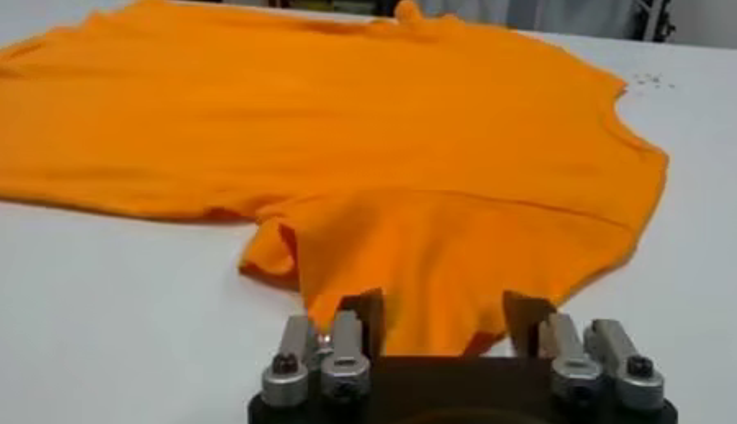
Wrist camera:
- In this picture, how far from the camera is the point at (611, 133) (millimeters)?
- I'd estimate 387 millimeters.
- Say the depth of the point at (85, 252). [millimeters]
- The depth is 264 millimeters.
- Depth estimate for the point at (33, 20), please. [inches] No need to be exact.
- That's 23 inches.
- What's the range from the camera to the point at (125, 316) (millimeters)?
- Approximately 230 millimeters.
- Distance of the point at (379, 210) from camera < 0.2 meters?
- no
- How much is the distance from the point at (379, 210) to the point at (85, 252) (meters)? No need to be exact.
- Roughly 0.14 meters.
